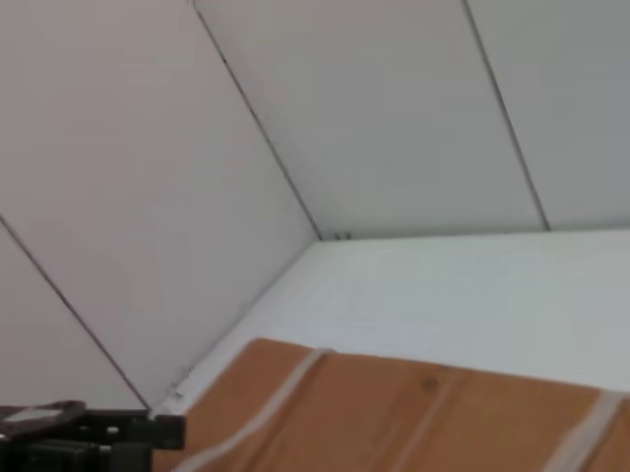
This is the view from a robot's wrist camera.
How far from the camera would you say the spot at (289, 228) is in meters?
1.093m
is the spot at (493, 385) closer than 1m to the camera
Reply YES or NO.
YES
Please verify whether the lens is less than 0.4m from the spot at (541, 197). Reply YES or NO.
NO
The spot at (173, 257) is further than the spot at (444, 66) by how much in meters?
0.179m
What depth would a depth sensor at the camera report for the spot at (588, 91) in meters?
0.647m
